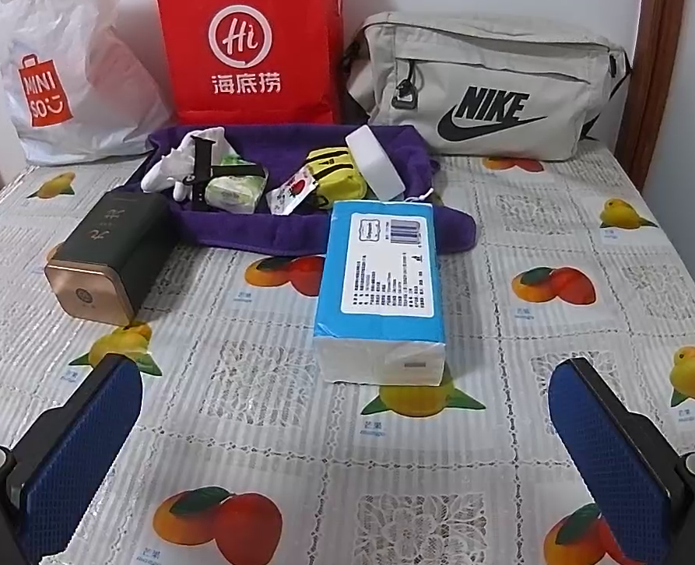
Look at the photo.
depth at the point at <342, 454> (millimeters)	311
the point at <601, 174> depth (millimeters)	578
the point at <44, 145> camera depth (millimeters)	591
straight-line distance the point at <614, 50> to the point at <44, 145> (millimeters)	856
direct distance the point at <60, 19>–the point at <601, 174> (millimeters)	747
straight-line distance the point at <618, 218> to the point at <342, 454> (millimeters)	418
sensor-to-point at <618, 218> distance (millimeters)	500
